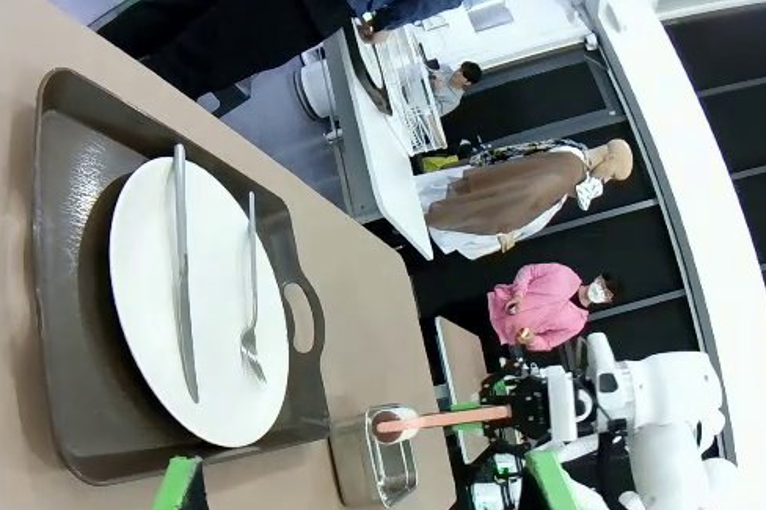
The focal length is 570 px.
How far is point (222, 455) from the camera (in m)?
0.447
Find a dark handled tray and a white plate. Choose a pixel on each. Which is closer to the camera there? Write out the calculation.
Dark handled tray: at (115, 433), depth ~ 35.6 cm
White plate: at (237, 407), depth ~ 48.2 cm
Compare the depths: 35.6 < 48.2
Closer to the camera: dark handled tray
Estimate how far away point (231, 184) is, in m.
0.571
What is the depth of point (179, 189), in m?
0.465
